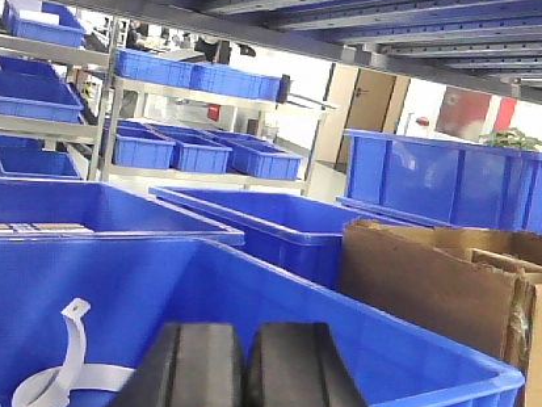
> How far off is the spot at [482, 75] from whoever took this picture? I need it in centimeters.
152.5 centimeters
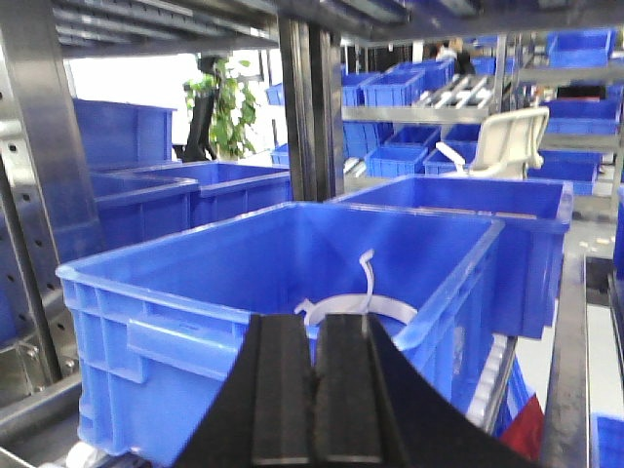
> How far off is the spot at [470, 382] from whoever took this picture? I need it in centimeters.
53.7 centimeters
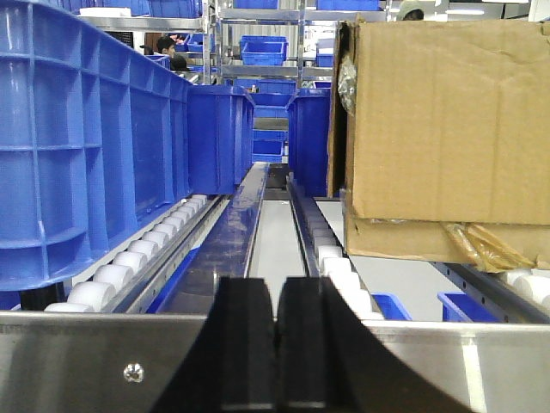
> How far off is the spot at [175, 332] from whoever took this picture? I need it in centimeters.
17.3 centimeters
